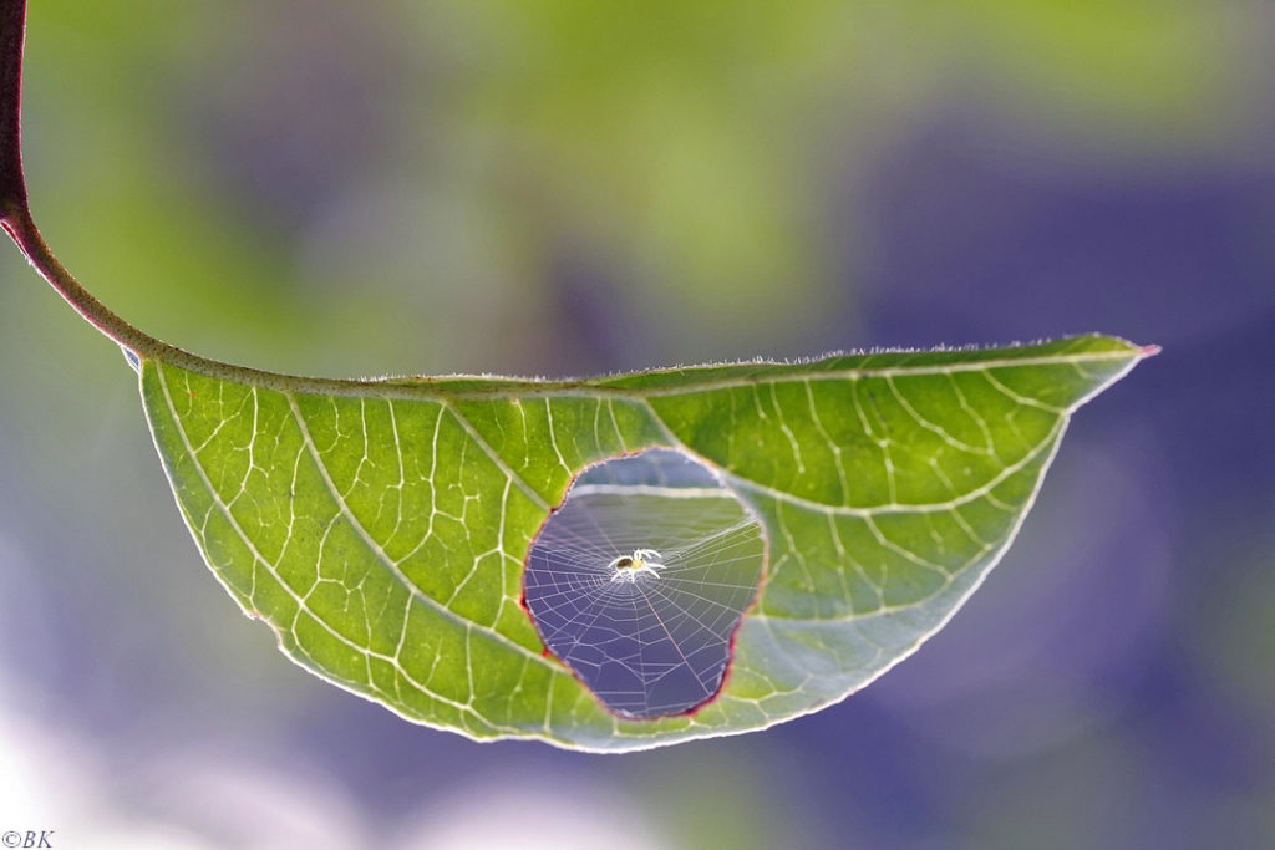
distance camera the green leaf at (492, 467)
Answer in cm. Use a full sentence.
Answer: In this image, the depth of the green leaf at (492, 467) is roughly 10.4 cm.
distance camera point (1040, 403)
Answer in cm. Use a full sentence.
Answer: In this image, the depth of point (1040, 403) is roughly 9.1 cm.
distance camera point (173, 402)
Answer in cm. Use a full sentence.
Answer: In this image, the depth of point (173, 402) is roughly 10.6 cm.
